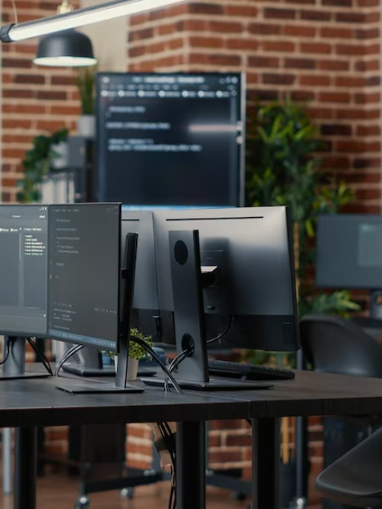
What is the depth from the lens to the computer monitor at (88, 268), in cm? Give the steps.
Opposite edges: (83, 203), (83, 345)
True size parallel to the image plane ≈ 34.5 cm
Size in the image = 345 - 203 = 142 px
Focal length ≈ 1240 px
Distance = focal length × true size / size in the image = 1240 × 34.5 / 142 = 301.3 cm
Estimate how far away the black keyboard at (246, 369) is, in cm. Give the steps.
Opposite edges: (208, 366), (294, 376)
True size parallel to the image plane ≈ 23.5 cm
Size in the image = √((294 - 208)² + (376 - 366)²) = 87 px
Distance = focal length × true size / size in the image = 1240 × 23.5 / 87 = 334.9 cm
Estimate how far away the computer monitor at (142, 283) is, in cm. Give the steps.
Opposite edges: (135, 209), (145, 334)
True size parallel to the image plane ≈ 33.7 cm
Size in the image = √((145 - 135)² + (334 - 209)²) = 125 px
Distance = focal length × true size / size in the image = 1240 × 33.7 / 125 = 334.3 cm
